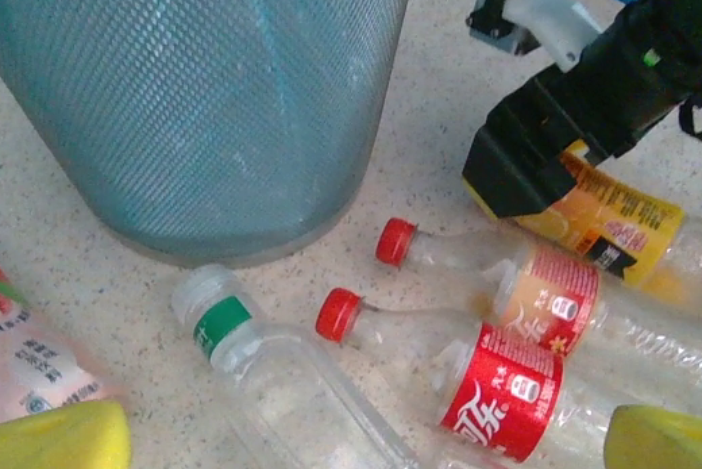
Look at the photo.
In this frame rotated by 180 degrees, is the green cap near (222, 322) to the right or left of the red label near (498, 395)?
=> Right
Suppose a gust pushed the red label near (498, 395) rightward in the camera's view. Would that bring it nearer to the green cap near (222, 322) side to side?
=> No
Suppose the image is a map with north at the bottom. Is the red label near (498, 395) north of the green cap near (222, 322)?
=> Yes
